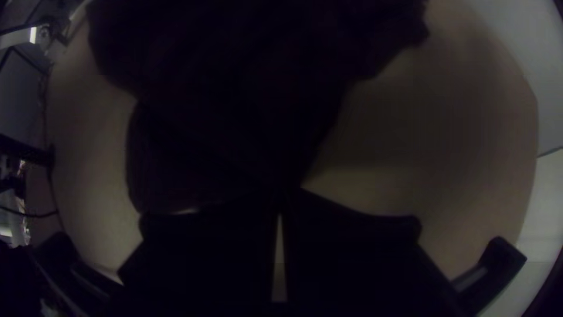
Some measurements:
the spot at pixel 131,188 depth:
0.13 meters
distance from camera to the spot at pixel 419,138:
0.14 meters
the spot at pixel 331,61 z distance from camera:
0.13 meters
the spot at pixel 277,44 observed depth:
0.13 meters
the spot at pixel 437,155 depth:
0.13 meters
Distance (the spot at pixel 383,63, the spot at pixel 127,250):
0.28 meters
